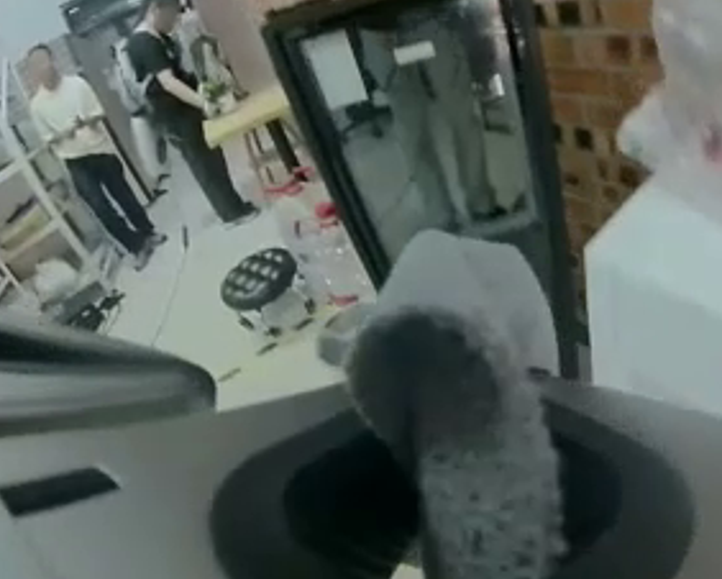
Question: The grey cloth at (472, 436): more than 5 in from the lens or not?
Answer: No

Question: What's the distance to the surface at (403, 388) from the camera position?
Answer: 0.079 m

